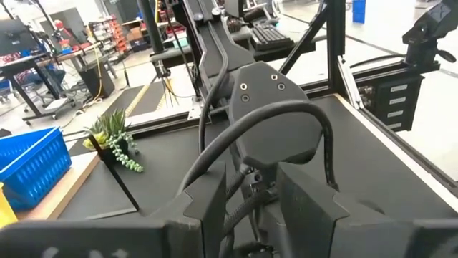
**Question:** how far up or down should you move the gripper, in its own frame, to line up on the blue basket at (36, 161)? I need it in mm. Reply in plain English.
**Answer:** The gripper's vertical error to the blue basket at (36, 161), expressed in its own frame, is 82 millimeters down.

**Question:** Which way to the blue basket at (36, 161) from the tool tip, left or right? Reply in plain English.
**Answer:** From the hand's current position, the blue basket at (36, 161) is to the left.

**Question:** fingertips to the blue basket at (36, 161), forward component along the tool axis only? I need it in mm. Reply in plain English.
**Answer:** The forward distance from the fingertips along the approach axis to the blue basket at (36, 161) is 167 millimeters.

